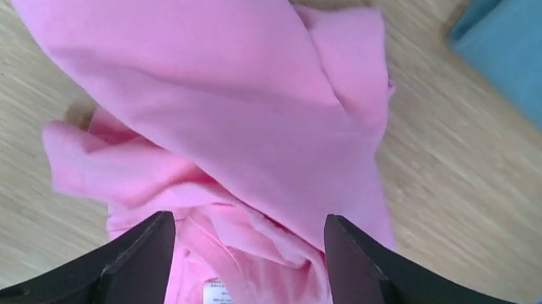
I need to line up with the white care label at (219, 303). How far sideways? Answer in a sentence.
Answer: That's 1.0 inches to the left.
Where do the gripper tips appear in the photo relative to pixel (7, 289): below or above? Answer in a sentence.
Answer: In the photo, the gripper tips are above pixel (7, 289).
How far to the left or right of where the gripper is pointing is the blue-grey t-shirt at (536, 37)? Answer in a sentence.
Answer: It's 7.0 inches to the right.
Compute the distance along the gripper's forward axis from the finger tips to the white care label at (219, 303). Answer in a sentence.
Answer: The white care label at (219, 303) is 1.9 inches ahead.
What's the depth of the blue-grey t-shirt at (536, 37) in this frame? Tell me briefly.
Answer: Roughly 10.0 inches.
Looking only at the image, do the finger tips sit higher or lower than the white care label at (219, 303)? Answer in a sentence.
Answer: In the image, the finger tips appear higher than the white care label at (219, 303).
